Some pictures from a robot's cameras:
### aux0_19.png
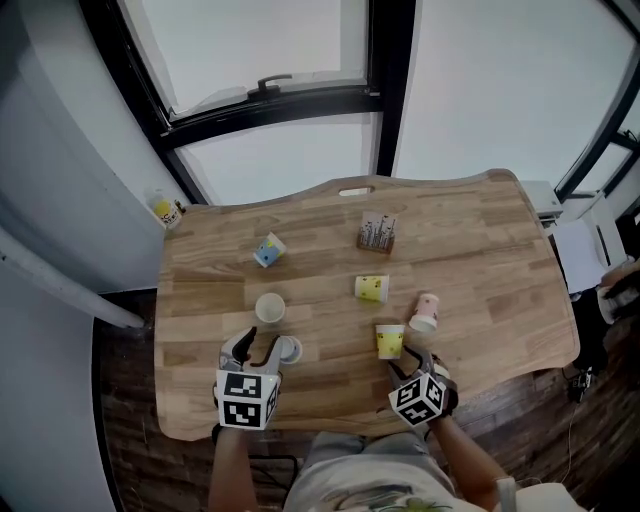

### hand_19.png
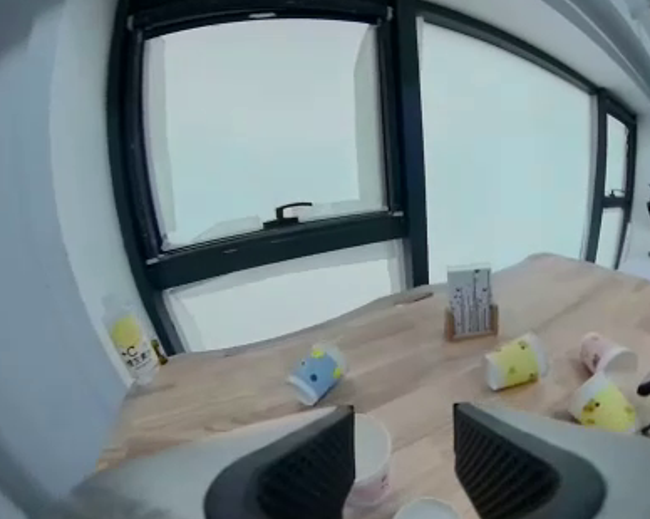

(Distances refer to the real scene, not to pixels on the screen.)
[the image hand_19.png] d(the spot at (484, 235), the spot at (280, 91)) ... 103 centimeters.
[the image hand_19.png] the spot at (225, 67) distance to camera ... 73 centimeters.
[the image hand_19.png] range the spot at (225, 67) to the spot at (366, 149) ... 55 centimeters.
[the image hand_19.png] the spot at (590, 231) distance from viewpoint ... 120 centimeters.
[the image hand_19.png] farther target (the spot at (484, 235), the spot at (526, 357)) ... The spot at (484, 235).
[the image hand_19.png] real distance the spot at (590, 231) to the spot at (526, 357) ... 193 centimeters.
